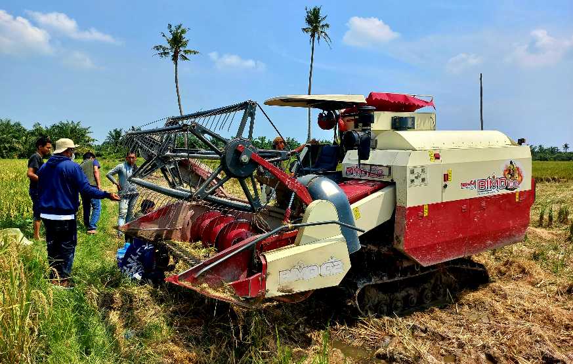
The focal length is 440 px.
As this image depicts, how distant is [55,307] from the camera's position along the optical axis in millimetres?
3949

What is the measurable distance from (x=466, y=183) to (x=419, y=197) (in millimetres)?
867

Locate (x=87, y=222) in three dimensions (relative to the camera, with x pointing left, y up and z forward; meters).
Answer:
(3.32, -0.67, 7.39)

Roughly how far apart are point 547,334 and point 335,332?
7.44 ft

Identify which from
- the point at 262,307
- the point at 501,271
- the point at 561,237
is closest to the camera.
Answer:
the point at 262,307

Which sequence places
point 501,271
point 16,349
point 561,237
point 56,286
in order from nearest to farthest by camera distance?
point 16,349 < point 56,286 < point 501,271 < point 561,237

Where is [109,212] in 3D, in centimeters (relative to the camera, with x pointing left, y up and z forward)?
(436, -76, 1094)

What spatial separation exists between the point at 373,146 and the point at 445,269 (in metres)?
1.96

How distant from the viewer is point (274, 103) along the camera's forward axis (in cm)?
584

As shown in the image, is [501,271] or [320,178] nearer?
[320,178]

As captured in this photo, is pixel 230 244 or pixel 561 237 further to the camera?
pixel 561 237

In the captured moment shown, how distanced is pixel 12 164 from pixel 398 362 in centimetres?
2468

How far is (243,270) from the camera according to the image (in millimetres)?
4156

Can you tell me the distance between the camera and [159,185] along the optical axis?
202 inches

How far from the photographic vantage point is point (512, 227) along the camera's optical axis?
19.7 ft

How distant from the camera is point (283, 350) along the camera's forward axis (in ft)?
13.8

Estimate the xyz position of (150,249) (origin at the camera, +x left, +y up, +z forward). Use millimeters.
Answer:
(1700, -846, 5535)

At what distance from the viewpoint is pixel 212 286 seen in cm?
395

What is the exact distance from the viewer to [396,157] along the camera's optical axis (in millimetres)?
5137

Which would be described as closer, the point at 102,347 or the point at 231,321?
the point at 102,347

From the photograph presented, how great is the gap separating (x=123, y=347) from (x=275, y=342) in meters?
1.42

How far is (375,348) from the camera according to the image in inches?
179

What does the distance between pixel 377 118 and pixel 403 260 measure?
5.89 feet
